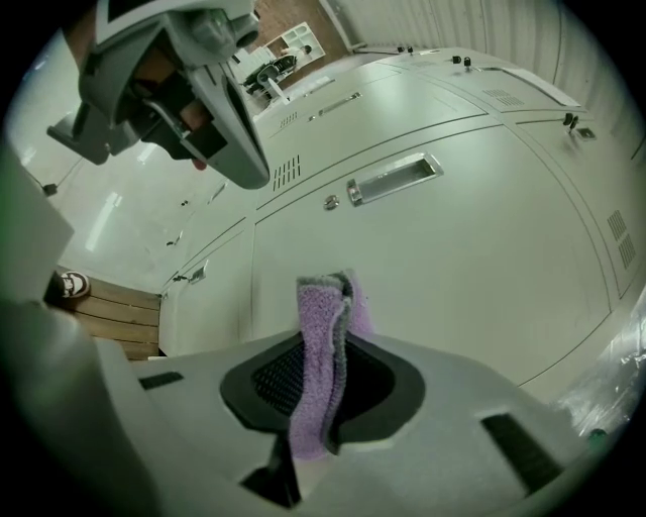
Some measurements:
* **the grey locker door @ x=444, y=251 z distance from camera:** 4.2in
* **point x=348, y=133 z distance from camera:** 8.2in
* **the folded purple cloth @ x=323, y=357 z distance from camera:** 3.0in
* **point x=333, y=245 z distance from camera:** 6.3in
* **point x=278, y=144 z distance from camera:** 12.6in
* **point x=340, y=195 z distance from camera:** 6.9in
